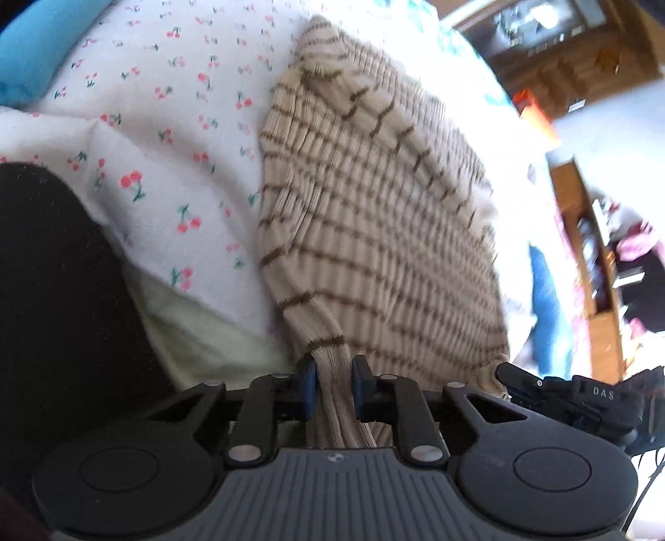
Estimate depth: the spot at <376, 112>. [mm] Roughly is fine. Approx. 267 mm
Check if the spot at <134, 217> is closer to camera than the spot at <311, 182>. Yes
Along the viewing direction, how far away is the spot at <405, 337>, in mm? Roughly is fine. Approx. 247 mm
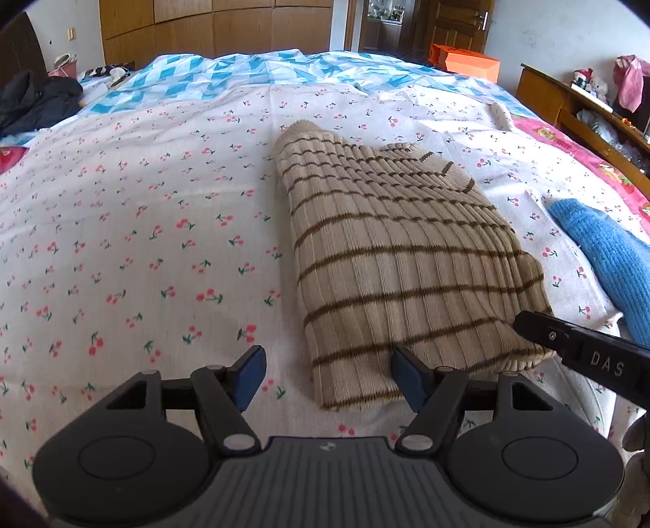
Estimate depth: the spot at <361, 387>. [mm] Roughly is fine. Approx. 146 mm
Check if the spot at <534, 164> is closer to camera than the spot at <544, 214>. No
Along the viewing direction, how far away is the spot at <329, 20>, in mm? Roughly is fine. Approx. 1601 mm
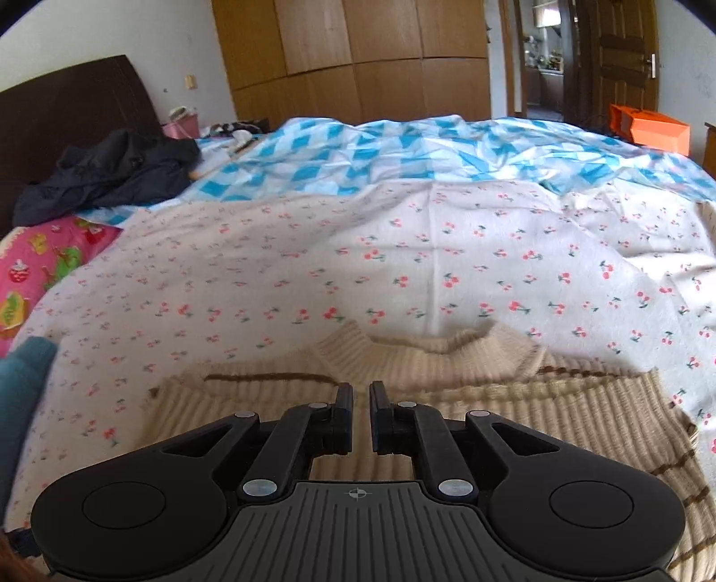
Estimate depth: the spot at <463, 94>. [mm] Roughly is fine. Approx. 1724 mm
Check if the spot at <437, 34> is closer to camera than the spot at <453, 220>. No
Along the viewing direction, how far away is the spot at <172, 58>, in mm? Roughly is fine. Approx. 1201 mm
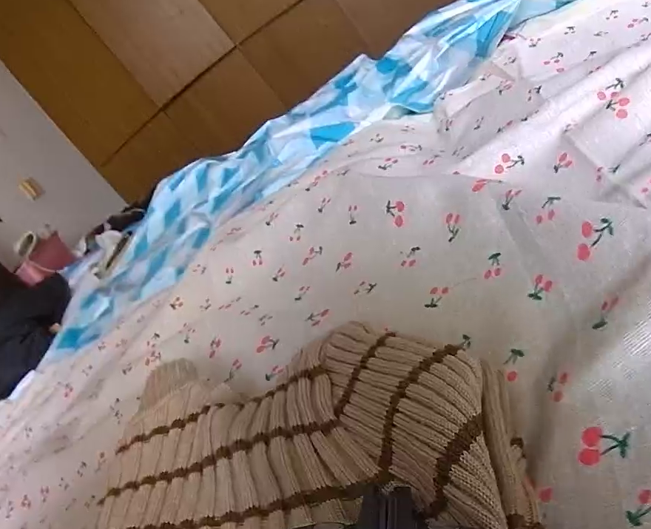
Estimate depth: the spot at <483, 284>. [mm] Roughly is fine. Approx. 232 mm
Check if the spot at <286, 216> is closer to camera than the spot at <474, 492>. No
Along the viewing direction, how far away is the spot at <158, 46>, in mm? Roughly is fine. Approx. 2129 mm
